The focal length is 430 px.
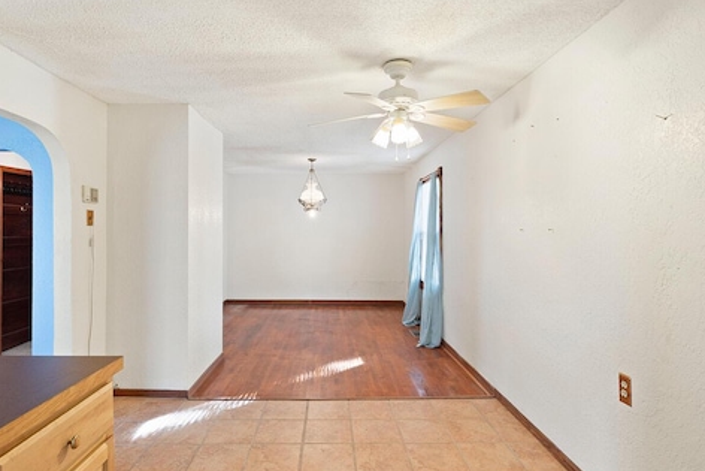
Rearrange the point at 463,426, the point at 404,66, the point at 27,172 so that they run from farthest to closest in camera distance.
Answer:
the point at 27,172 > the point at 463,426 > the point at 404,66

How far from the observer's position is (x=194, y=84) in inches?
111

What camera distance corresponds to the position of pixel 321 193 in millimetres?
7100

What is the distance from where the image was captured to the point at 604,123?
6.72ft

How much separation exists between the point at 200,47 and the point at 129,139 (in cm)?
142

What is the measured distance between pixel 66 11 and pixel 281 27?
970 mm

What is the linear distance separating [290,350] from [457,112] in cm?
299

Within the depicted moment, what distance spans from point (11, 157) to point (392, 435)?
4723 millimetres

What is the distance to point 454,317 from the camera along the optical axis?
14.8ft

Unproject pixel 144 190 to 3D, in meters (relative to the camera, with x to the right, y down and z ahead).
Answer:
(-1.64, -0.35, 3.25)

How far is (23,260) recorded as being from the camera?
4.71 metres

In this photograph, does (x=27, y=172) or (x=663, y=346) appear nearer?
(x=663, y=346)

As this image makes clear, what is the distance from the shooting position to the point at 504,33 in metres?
2.17

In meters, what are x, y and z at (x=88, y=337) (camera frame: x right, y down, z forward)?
(-1.95, 0.75, 3.04)

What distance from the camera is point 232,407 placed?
10.3ft

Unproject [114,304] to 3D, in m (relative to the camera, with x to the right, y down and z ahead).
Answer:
(-1.87, 0.54, 3.25)

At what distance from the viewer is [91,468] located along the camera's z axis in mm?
1187

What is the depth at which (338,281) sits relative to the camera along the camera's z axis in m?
7.56

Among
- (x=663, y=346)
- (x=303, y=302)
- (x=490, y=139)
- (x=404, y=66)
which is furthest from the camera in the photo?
(x=303, y=302)

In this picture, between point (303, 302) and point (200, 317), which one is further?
point (303, 302)

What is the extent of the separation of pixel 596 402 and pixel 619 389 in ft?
0.63

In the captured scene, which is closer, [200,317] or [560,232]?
[560,232]

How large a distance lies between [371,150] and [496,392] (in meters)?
3.11
